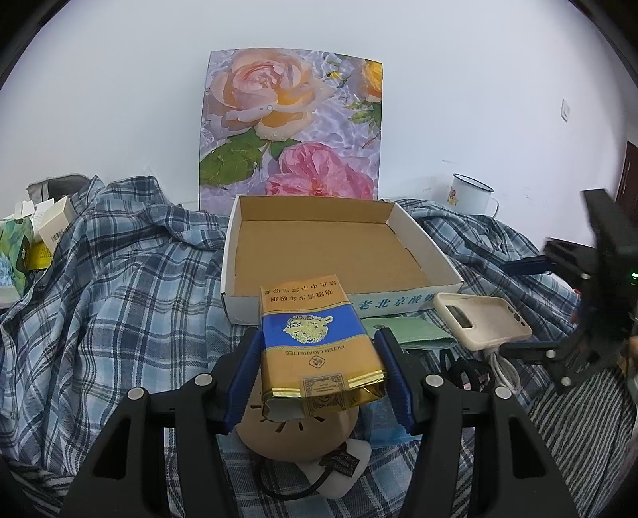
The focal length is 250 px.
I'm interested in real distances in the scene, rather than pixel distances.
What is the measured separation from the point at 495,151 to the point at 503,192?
0.159 metres

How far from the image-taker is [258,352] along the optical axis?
4.12 inches

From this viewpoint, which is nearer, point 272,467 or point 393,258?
point 272,467

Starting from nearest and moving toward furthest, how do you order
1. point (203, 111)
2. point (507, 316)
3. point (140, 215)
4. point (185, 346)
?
point (185, 346) → point (507, 316) → point (140, 215) → point (203, 111)

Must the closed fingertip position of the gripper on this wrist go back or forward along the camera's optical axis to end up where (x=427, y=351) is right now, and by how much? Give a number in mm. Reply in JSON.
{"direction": "forward", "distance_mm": 73}

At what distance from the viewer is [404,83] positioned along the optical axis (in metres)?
0.385

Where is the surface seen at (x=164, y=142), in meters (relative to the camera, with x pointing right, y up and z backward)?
(-0.289, 0.235, -0.347)

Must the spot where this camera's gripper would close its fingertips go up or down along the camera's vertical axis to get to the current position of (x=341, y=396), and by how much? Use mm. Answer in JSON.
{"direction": "down", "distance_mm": 19}

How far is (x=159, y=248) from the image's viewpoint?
26.0 cm

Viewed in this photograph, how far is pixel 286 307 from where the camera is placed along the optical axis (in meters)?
0.133

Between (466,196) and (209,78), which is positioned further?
(466,196)

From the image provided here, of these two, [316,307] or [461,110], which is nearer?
[316,307]

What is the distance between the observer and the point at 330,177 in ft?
1.239

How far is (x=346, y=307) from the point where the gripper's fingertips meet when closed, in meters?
0.020

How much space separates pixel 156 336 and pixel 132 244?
0.562 feet

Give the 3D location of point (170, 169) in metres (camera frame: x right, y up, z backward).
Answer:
(-0.288, 0.191, -0.382)

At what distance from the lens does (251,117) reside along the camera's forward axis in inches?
12.50

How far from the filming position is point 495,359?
18.0 centimetres

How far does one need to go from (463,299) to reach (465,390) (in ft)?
0.650

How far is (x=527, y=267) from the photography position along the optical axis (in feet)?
0.615

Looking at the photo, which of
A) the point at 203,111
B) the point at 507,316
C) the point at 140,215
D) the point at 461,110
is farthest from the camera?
the point at 461,110

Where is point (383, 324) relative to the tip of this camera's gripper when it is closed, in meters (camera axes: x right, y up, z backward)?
(0.056, -0.014, -0.072)

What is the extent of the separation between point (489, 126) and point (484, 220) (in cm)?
31.3

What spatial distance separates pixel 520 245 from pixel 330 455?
527 mm

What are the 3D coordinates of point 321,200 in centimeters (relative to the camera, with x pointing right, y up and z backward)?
(0.4, 9.7, -33.9)

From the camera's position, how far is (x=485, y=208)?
452mm

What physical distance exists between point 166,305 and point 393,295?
0.220m
